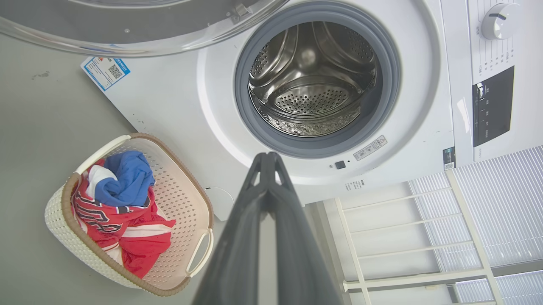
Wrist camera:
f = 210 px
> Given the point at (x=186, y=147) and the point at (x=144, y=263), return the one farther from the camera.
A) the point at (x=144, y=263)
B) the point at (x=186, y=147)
B
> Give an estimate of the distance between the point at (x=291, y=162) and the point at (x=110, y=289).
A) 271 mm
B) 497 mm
B
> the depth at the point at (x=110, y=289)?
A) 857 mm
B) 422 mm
B
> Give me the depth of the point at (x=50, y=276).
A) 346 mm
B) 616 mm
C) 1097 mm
A
